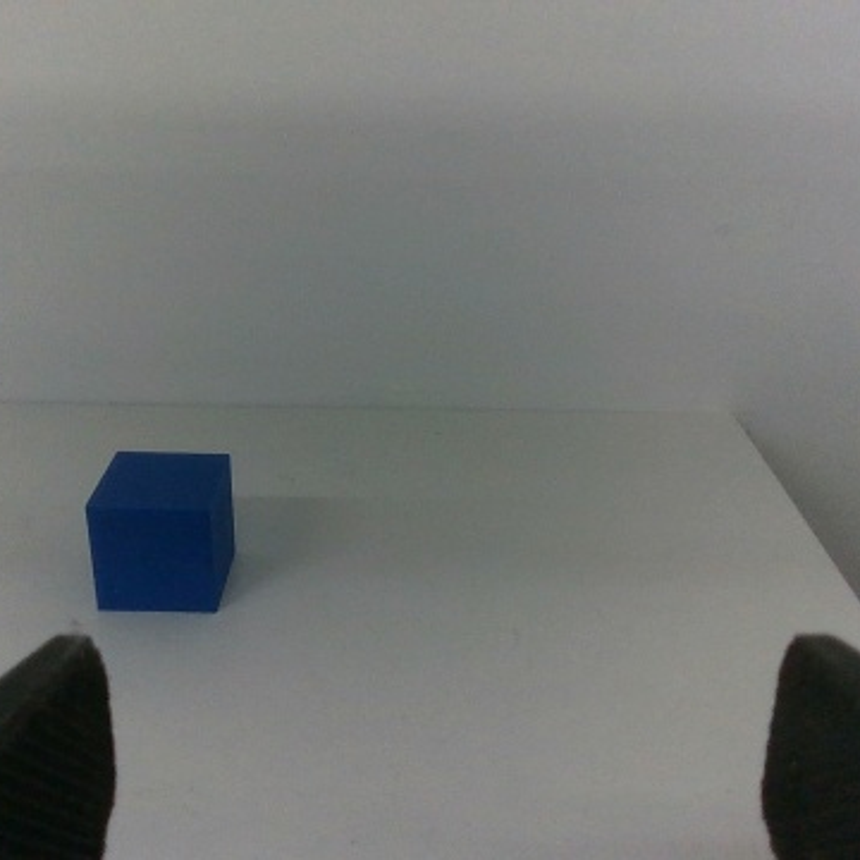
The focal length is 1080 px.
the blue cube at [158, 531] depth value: 0.438 meters
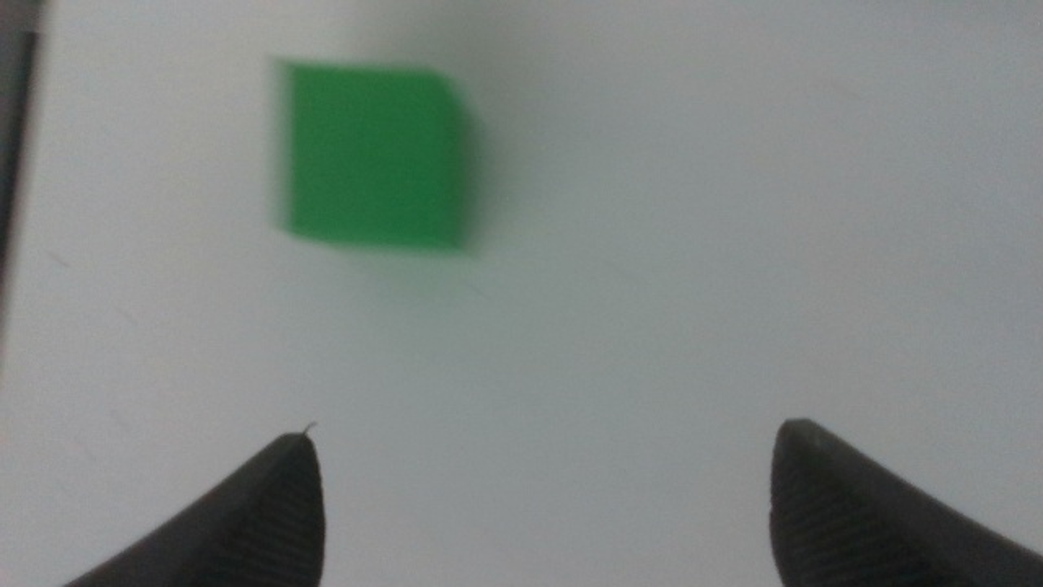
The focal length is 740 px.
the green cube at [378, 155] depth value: 0.205 meters
